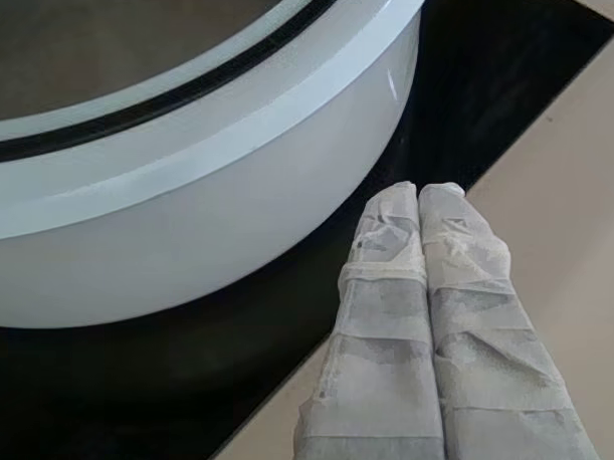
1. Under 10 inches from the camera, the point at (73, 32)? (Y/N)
N
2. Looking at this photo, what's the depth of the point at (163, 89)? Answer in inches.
7.9
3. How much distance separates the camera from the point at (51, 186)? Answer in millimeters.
188
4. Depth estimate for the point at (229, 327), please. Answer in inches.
11.4
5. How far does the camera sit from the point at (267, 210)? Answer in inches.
10.0
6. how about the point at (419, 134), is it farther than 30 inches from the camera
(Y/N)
N
